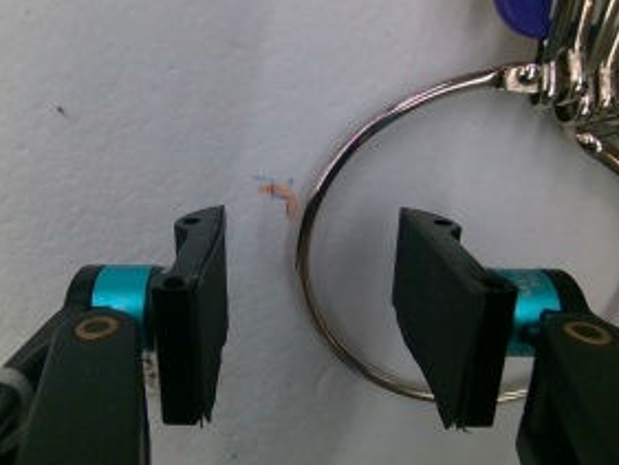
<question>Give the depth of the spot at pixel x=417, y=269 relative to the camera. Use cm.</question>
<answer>Its depth is about 9 centimeters.</answer>
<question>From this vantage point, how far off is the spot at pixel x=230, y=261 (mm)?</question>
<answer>Maybe 120 millimeters.</answer>
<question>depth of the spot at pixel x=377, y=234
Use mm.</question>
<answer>Close to 121 millimeters.</answer>
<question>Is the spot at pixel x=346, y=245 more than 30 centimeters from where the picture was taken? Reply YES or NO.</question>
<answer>NO</answer>
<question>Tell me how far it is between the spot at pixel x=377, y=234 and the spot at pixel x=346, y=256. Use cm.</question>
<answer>Just about 1 centimeter.</answer>
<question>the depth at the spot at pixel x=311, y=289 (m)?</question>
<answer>The spot at pixel x=311, y=289 sits about 0.12 meters away.</answer>
